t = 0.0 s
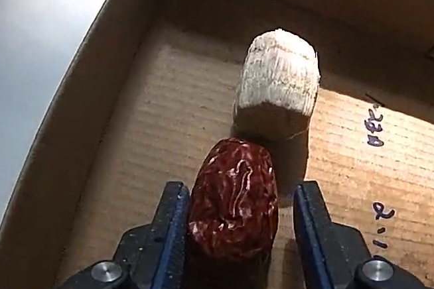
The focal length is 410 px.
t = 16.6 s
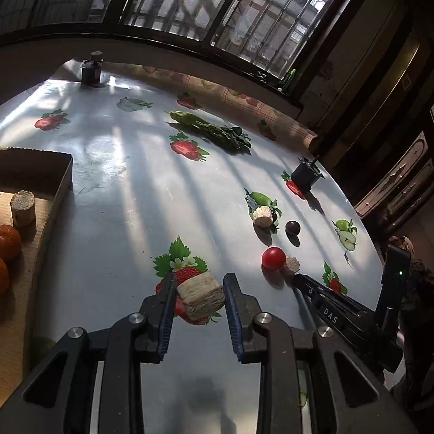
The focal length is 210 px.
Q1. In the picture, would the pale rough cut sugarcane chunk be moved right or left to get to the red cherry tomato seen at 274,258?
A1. Right.

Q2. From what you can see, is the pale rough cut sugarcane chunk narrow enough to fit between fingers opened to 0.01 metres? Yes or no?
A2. No.

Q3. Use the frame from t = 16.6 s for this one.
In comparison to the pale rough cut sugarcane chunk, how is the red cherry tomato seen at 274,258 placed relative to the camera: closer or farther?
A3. Farther.

